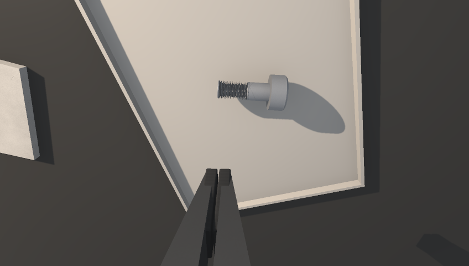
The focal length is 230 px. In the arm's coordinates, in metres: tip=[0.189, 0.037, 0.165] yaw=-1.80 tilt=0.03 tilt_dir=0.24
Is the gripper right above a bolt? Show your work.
Bolt: pixel (259, 91)
Going straight down, the gripper lands at: (227, 114)
Offset right in the image ≈ 0.028 m
Offset up in the image ≈ 0.031 m
Image right, in the arm's axes = (cos(yaw), sin(yaw)) = (cos(-1.80), sin(-1.80)) = (-0.227, -0.974)
Image up, in the arm's axes = (-sin(yaw), cos(yaw)) = (0.974, -0.227)
Move = offset right × image right + offset up × image up = 0.028 × (-0.227, -0.974) + 0.031 × (0.974, -0.227) = (0.024, -0.034) m
Target = tip + move = (0.189, 0.037) + (0.024, -0.034) = (0.213, 0.003) m
Length of the move = √(0.024² + (-0.034)²) = 0.042 m
Lined up (within 0.02 m)? 0.042 ≥ 0.02, so no
